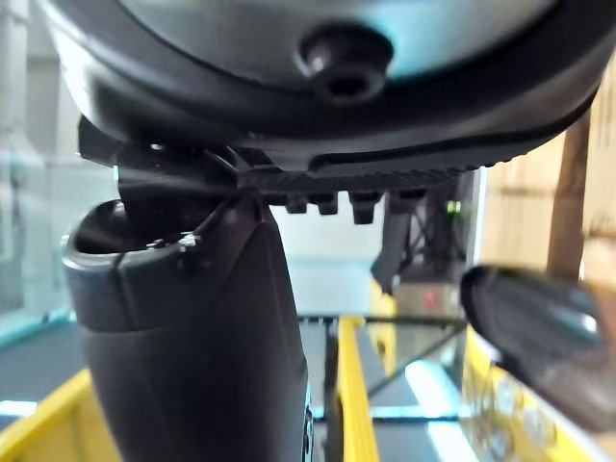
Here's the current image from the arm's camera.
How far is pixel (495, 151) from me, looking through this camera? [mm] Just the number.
62
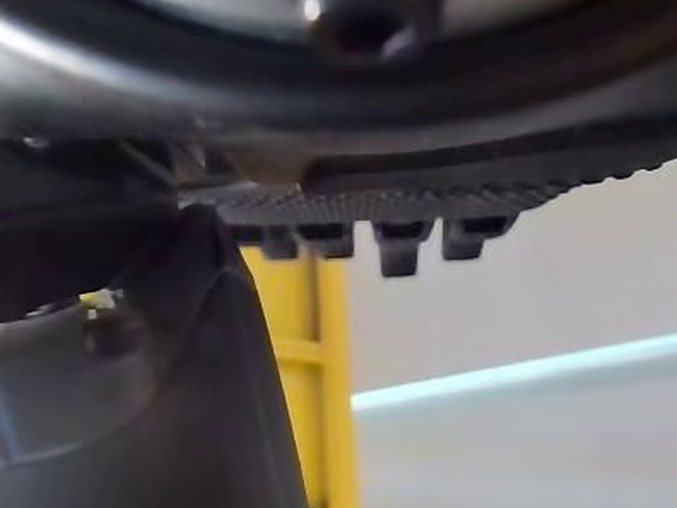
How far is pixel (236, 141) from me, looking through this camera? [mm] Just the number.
61
